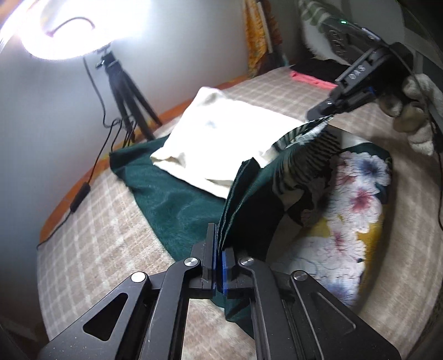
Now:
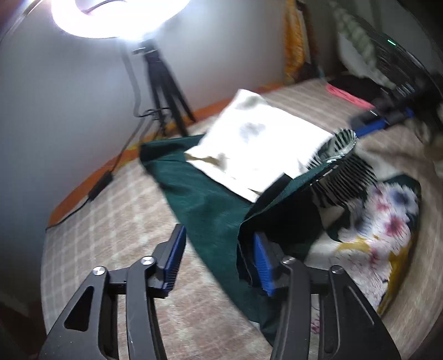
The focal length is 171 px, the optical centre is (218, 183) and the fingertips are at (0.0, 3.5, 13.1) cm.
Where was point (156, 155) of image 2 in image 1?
[125, 161]
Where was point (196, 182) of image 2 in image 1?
[160, 182]
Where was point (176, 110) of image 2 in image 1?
[141, 116]
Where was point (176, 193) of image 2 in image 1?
[144, 194]
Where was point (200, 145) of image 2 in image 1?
[163, 146]
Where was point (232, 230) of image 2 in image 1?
[193, 222]
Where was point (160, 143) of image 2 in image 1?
[127, 150]
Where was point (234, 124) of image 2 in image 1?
[195, 122]
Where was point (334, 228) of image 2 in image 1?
[297, 209]
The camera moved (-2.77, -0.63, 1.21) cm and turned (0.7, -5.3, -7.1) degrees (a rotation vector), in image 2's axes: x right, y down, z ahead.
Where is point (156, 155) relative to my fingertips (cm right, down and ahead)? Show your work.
Match in image 1: (125, 161)
Lens distortion: too large to triangulate
Depth by eye ≈ 25.2 cm
Right of the camera ≈ -9.5 cm
Down from the camera ≈ -4.3 cm
From the fingertips = (right, down, depth) - fingertips = (-9.5, -4.3, 25.2) - (0.0, 3.5, 13.1) = (-9.5, -7.8, 12.1) cm
Between the fingers? no
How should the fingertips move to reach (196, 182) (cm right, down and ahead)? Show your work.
Match in image 1: (160, 182)
Lens distortion: too large to triangulate
Depth by eye ≈ 20.8 cm
Right of the camera = (x - centre x) * depth / focal length = (196 - 218) * 20.8 / 171 = -2.7 cm
Down from the camera = (y - centre y) * depth / focal length = (182 - 183) * 20.8 / 171 = -0.1 cm
From the fingertips = (right, down, depth) - fingertips = (-2.7, -0.1, 20.8) - (0.0, 3.5, 13.1) = (-2.7, -3.6, 7.7) cm
Between the fingers? no
